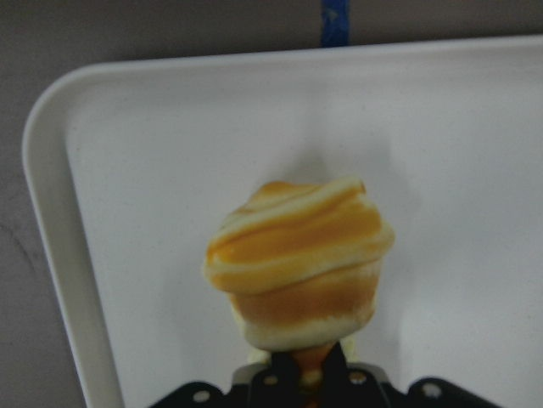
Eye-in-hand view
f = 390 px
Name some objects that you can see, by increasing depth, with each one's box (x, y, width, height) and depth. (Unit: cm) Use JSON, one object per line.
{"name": "blue tape", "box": [321, 0, 29, 48], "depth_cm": 13.7}
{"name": "white plastic tray", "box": [24, 37, 519, 371], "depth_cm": 15.1}

